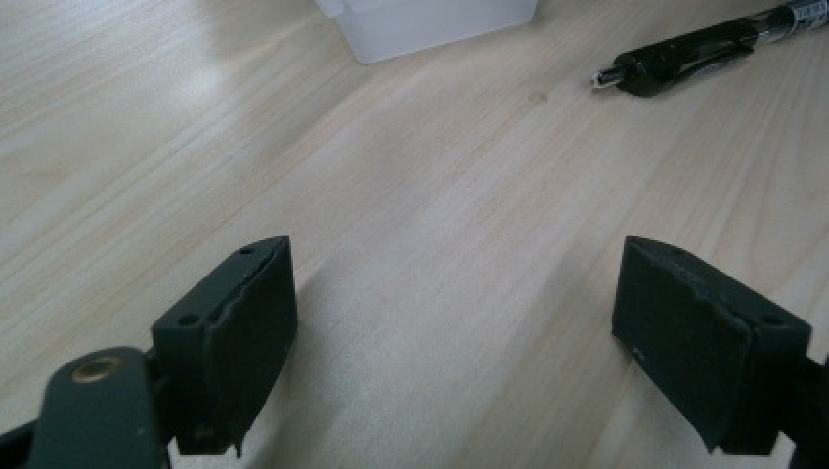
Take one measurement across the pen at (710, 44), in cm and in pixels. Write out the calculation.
Real size ≈ 1.4 cm
Endpoints: (706, 29), (718, 68)
Size in pixels = √((718 - 706)² + (68 - 29)²) = 41 px
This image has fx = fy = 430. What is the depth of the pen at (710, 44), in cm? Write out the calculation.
Depth = focal length · real size / size in pixels = 430 · 1.4 / 41 = 14.7 cm
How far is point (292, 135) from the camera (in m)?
0.132
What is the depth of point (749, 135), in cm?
13.4
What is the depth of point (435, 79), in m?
0.145
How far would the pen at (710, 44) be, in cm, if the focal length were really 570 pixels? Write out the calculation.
Depth = focal length · real size / size in pixels = 570 · 1.4 / 41 = 19.5 cm
